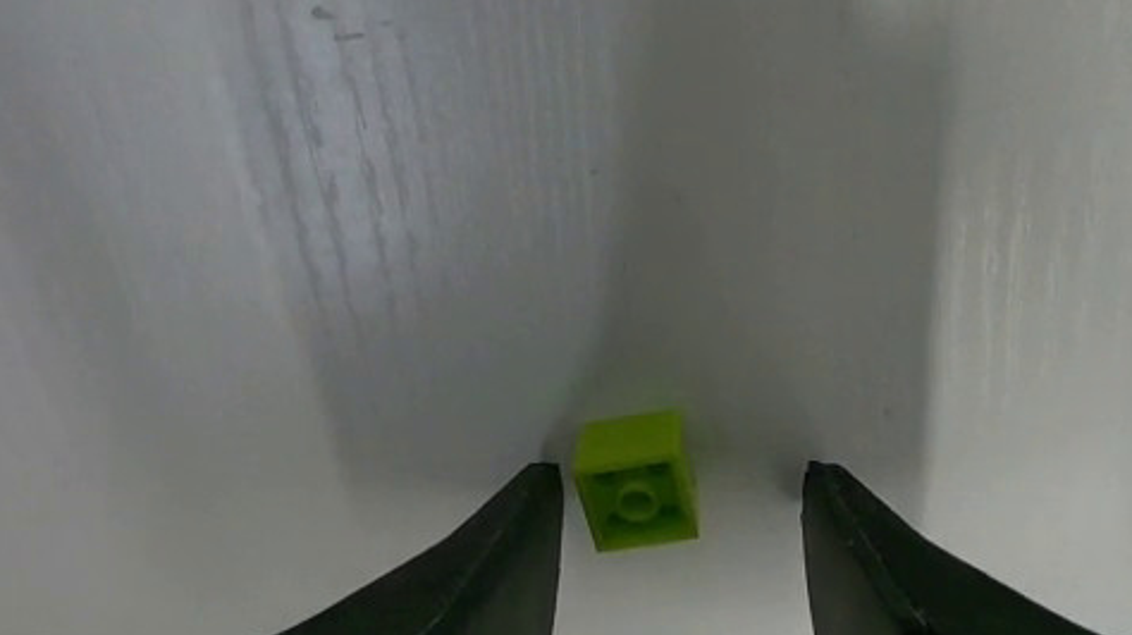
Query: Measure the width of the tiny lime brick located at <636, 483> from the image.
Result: about 1.7 cm
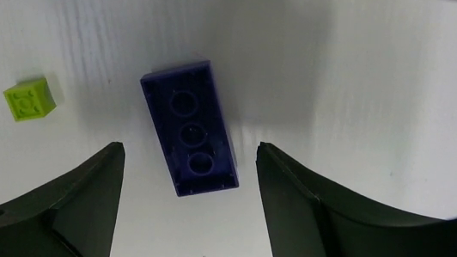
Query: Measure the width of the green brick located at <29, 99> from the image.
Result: about 1.9 cm
